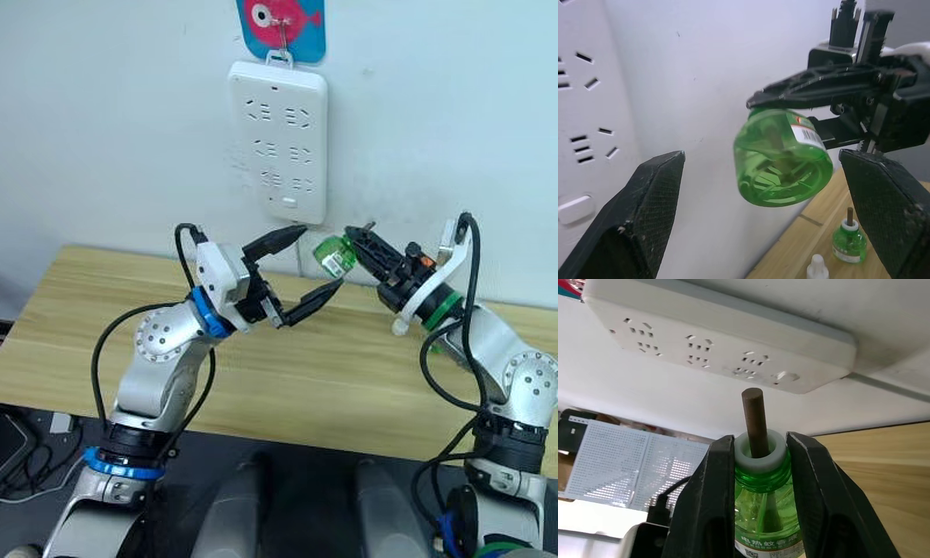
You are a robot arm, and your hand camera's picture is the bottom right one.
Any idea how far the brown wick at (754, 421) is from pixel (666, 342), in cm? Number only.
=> 12
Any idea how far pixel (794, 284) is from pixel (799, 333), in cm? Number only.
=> 3
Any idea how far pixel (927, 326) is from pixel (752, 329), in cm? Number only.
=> 11
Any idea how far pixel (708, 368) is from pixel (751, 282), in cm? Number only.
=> 9
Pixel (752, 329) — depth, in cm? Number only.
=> 15
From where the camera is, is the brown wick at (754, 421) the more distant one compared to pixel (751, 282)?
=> No
